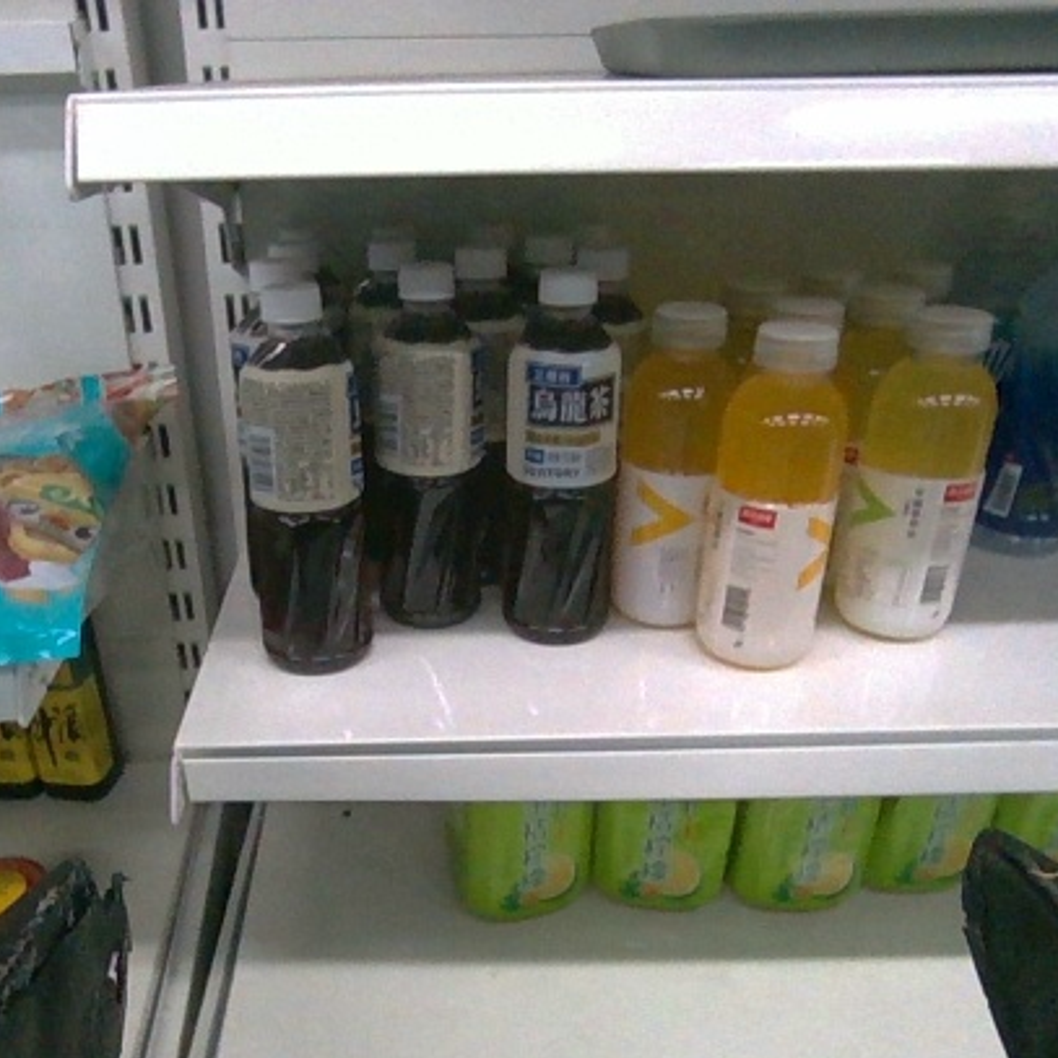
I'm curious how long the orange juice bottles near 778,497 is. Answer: 0.188 metres
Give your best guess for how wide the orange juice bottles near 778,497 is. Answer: 0.064 metres
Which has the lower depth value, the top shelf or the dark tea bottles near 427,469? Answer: The top shelf
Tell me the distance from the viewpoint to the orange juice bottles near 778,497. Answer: 0.544 metres
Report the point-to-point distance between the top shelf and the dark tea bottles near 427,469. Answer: 0.238 metres
